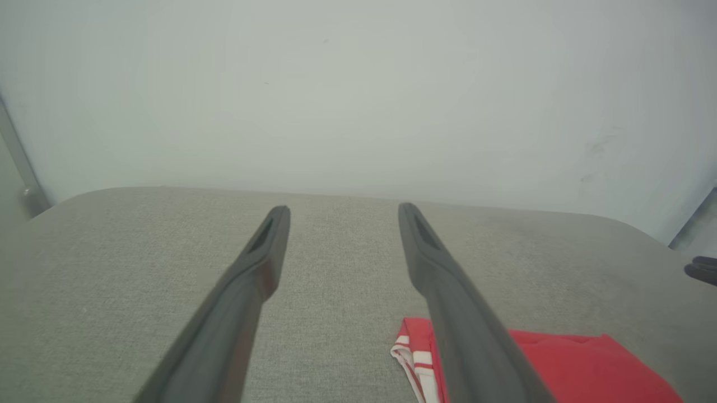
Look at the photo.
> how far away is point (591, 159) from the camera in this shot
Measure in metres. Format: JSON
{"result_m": 0.73}
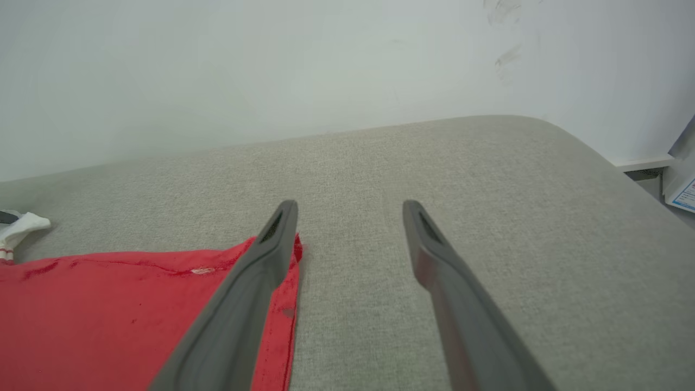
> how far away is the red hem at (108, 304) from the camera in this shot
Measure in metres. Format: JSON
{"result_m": 0.19}
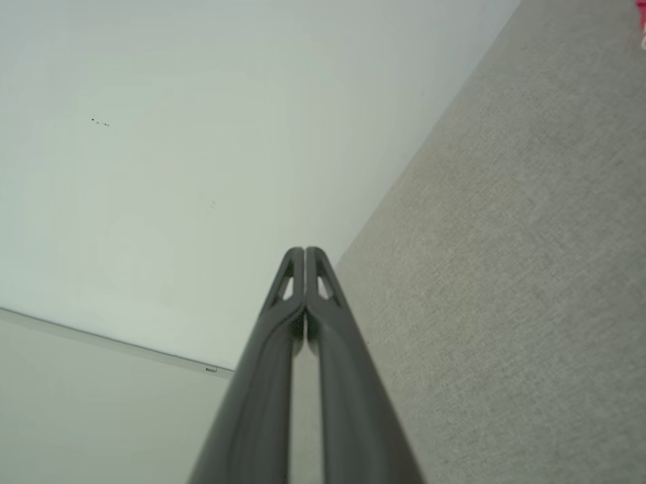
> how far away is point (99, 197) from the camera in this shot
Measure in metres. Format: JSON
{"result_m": 0.71}
